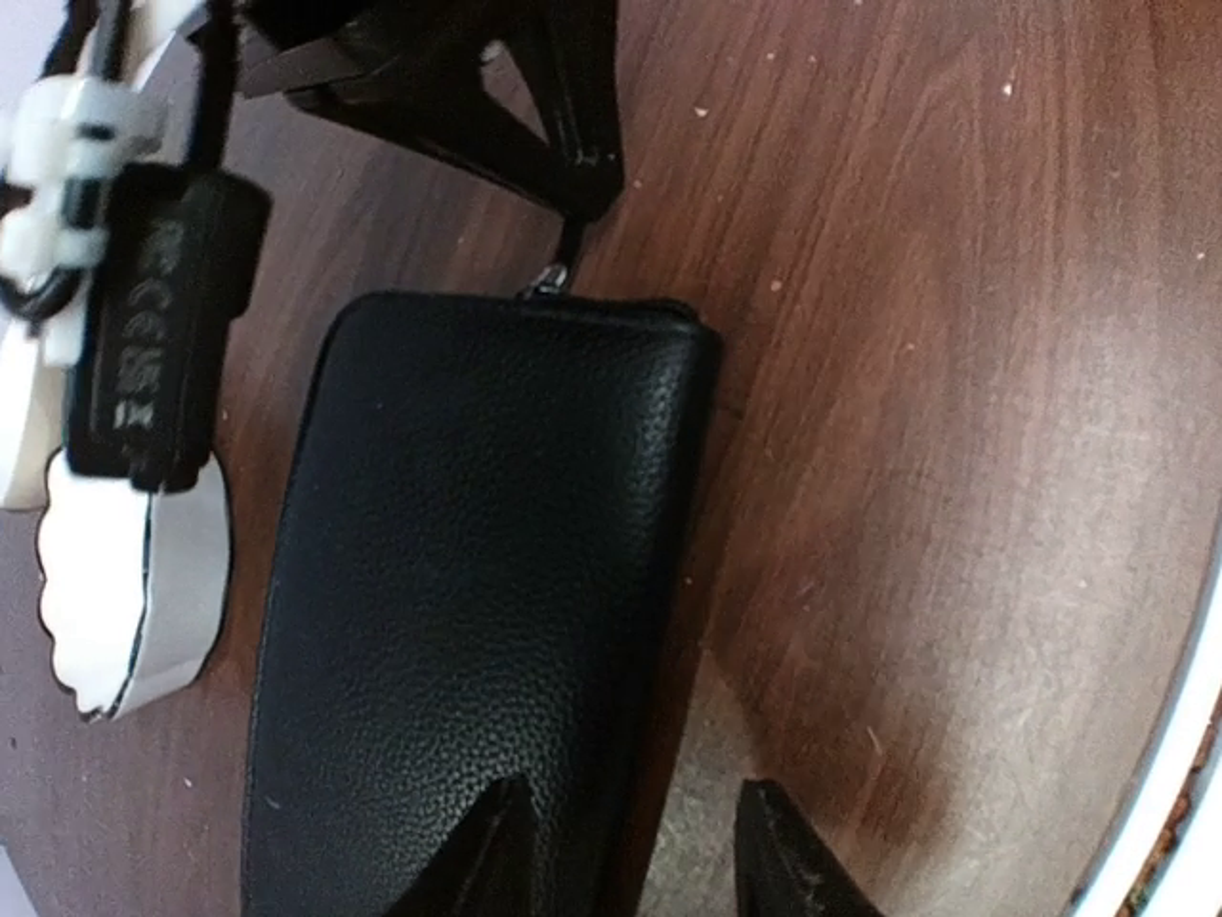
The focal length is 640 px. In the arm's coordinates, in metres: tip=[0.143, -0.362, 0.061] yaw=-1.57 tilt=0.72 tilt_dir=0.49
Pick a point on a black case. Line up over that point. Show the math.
Black case: at (489, 501)
Going straight down, the gripper lands at: (715, 747)
Gap right in the picture ≈ -0.040 m
Gap up in the picture ≈ 0.055 m
Picture right, in the arm's axes = (cos(yaw), sin(yaw)) = (cos(-1.57), sin(-1.57)) = (0.001, -1.000)
Picture up, in the arm's axes = (-sin(yaw), cos(yaw)) = (1.000, 0.001)
Move = gap right * picture right + gap up * picture up = -0.040 * (0.001, -1.000) + 0.055 * (1.000, 0.001) = (0.055, 0.040) m
Goal = tip + move = (0.143, -0.362) + (0.055, 0.040) = (0.198, -0.322) m
Distance to move = sqrt(0.055^2 + 0.040^2) = 0.068 m
Lined up before the move (within 0.02 m)? 0.068 >= 0.02, so no
